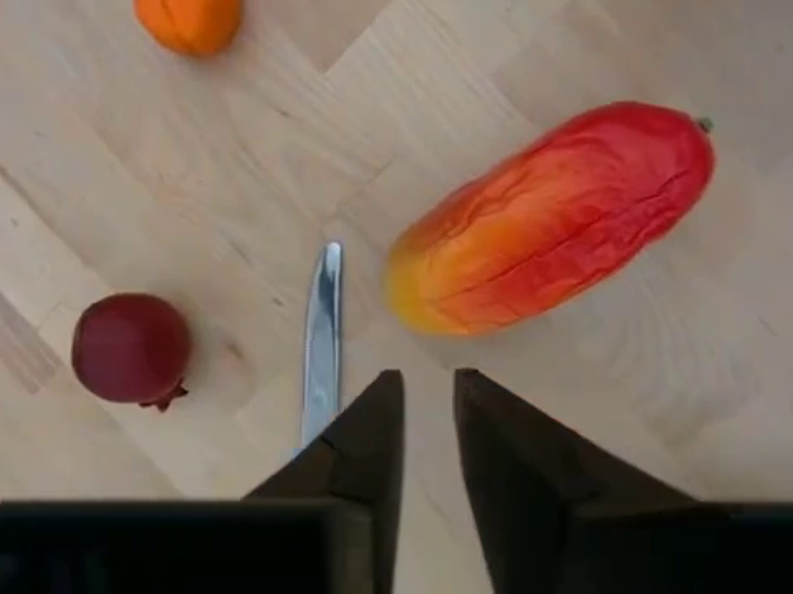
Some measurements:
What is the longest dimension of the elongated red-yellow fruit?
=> 0.114 meters.
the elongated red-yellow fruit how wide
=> 0.049 meters.
